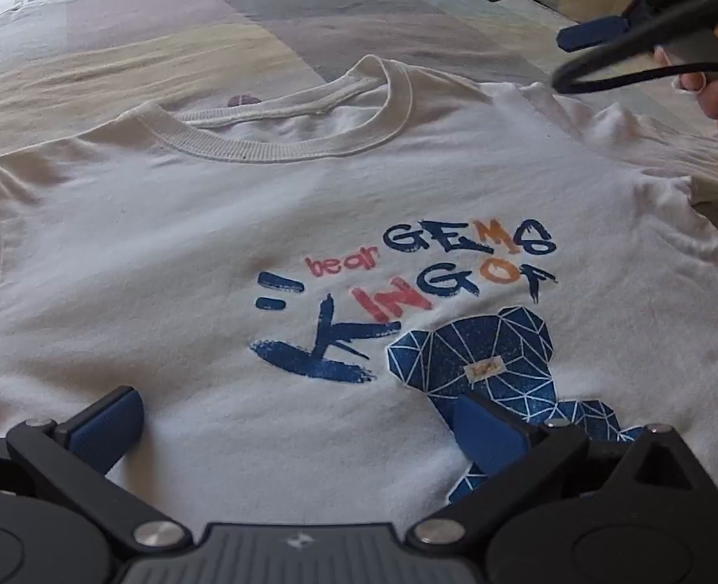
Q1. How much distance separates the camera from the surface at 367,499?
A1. Somewhere near 12.9 cm.

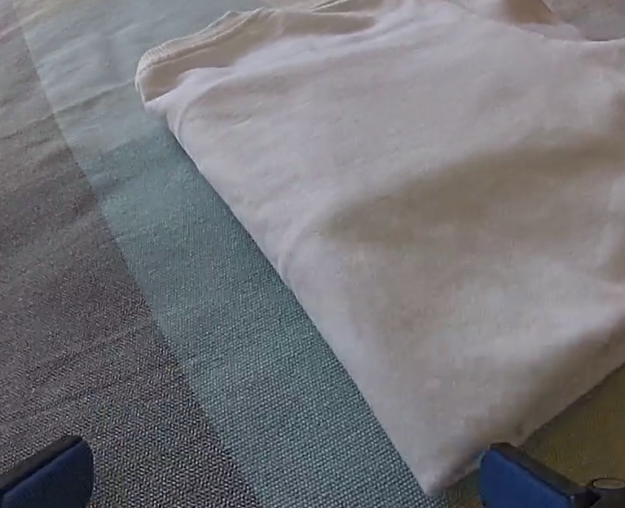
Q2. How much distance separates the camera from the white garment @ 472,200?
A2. Somewhere near 21.1 cm.

